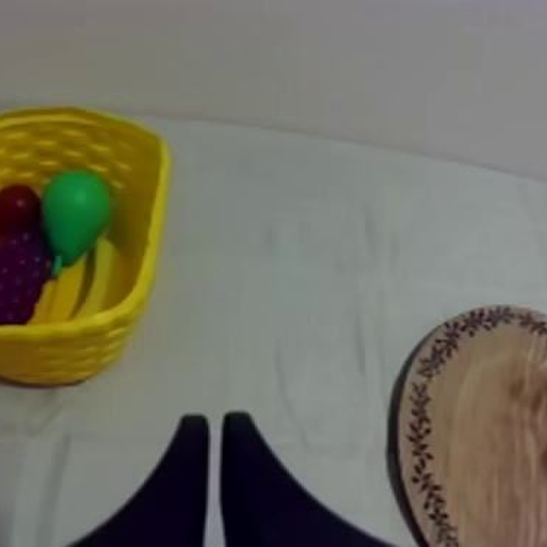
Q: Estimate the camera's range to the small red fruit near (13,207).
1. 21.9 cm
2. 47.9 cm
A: 2. 47.9 cm
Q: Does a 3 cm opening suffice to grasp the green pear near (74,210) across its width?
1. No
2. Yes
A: 1. No
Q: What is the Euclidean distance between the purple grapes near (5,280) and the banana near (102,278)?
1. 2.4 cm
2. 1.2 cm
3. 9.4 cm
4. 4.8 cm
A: 3. 9.4 cm
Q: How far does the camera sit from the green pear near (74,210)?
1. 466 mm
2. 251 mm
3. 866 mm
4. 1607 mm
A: 1. 466 mm
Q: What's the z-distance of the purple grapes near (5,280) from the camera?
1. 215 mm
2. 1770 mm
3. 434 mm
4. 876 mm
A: 3. 434 mm
